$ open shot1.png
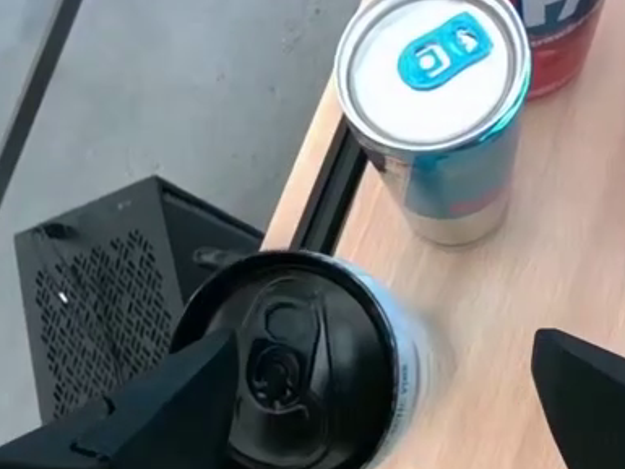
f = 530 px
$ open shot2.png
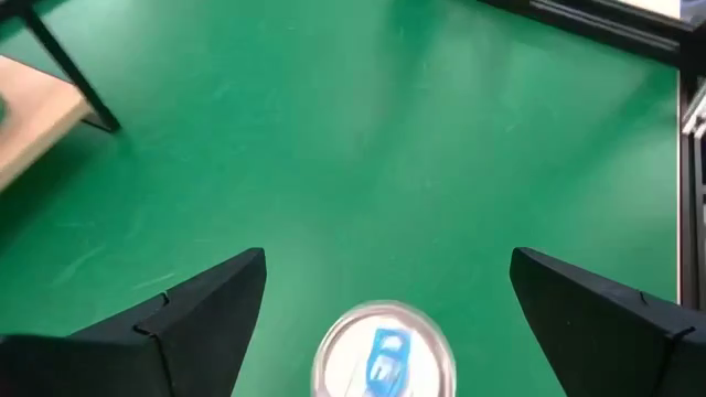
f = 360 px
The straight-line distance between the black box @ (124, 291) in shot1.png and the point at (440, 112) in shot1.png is 61.0 cm.
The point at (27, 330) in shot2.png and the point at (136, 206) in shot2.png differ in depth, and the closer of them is the point at (27, 330) in shot2.png.
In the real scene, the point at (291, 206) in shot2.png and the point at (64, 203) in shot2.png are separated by 19.5 cm, point to point.
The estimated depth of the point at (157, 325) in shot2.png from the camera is 6.1 cm.
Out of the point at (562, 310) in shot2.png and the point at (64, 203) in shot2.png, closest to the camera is the point at (562, 310) in shot2.png.
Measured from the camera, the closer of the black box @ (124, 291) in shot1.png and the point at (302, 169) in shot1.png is the point at (302, 169) in shot1.png.
